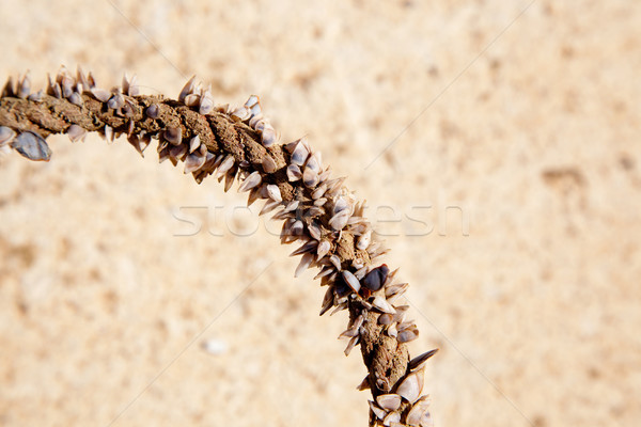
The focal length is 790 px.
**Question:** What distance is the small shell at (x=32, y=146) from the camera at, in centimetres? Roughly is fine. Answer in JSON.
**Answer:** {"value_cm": 42}

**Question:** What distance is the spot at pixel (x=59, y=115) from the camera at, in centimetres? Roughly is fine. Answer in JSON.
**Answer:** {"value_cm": 43}

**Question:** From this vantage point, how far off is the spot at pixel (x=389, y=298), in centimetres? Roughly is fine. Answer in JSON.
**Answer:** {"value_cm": 46}

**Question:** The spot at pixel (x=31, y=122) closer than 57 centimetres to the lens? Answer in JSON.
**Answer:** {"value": true}

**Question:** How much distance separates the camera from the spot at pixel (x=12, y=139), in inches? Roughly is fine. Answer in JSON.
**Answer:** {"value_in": 16}

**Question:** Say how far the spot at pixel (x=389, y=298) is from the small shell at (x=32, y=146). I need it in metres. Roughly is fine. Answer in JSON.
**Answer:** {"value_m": 0.21}

